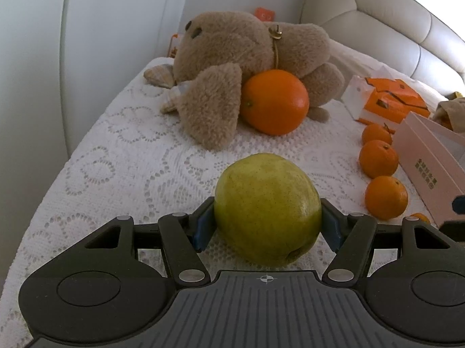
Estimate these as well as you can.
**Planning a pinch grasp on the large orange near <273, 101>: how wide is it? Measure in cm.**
approximately 7.2 cm

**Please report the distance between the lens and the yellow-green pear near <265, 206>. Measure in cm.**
approximately 11.0 cm

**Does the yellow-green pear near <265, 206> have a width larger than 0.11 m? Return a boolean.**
false

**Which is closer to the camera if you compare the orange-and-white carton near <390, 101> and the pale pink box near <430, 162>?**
the pale pink box

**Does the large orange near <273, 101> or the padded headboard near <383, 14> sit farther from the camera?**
the padded headboard

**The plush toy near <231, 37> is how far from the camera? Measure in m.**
approximately 0.242 m

